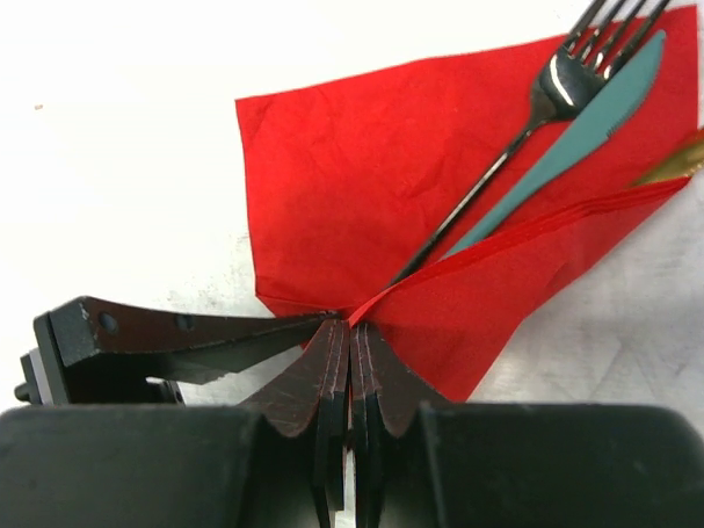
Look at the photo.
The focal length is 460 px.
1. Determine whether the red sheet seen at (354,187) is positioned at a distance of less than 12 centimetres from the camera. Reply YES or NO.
NO.
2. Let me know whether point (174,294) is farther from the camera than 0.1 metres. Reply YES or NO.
YES.
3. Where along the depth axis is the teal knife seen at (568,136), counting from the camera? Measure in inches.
Roughly 6.9 inches.
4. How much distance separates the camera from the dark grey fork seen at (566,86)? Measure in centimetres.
Around 17.6 centimetres.
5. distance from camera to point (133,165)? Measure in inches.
Roughly 11.1 inches from the viewpoint.
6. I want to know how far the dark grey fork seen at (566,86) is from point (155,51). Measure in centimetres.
It's about 22.3 centimetres.
